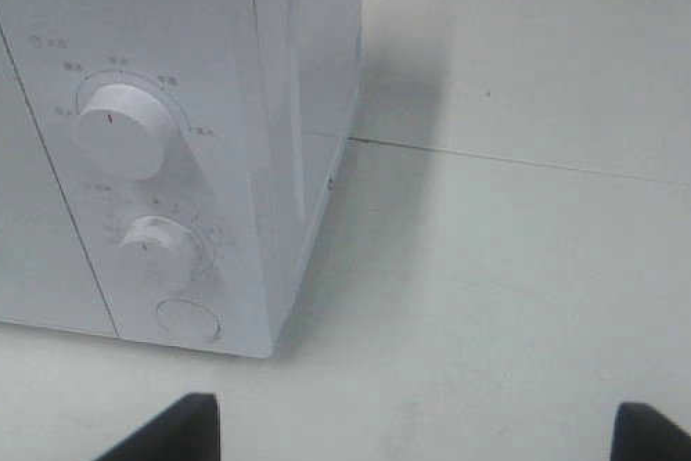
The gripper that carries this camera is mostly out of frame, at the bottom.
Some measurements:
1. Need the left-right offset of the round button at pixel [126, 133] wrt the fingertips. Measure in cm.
That's 11.7 centimetres left.
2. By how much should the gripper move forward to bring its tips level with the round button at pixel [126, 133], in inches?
Still 7.3 inches.
